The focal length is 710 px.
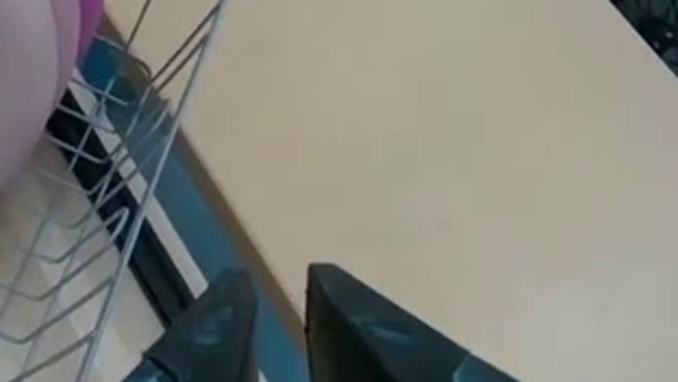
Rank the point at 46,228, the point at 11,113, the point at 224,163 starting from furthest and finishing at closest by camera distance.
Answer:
the point at 224,163
the point at 46,228
the point at 11,113

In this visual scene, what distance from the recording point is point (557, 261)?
2.296 ft

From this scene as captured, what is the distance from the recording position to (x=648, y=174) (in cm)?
87.6

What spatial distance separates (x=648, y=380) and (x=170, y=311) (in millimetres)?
450

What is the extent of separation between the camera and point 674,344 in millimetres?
726

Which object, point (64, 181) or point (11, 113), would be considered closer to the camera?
point (11, 113)

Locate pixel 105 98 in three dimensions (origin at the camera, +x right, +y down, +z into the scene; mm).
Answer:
(-167, -66, 483)

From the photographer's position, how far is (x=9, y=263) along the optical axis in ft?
1.332

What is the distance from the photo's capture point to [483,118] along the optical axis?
762 millimetres

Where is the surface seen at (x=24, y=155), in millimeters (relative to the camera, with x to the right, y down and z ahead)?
(-176, -20, 371)

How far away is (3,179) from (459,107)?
49.5 centimetres

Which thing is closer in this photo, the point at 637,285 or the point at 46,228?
the point at 46,228

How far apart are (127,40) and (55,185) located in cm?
16.0

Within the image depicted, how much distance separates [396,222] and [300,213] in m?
0.095

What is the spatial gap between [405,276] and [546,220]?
0.206 m

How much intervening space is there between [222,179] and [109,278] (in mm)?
129

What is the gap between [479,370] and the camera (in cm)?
7.4

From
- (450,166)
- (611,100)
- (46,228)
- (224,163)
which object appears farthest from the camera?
(611,100)

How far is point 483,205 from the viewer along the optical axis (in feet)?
2.254

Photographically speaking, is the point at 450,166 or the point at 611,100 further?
the point at 611,100

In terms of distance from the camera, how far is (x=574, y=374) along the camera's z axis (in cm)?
62.9

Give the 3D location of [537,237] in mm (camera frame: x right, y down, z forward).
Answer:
(180, 43, 702)

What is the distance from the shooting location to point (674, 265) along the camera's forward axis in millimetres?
800
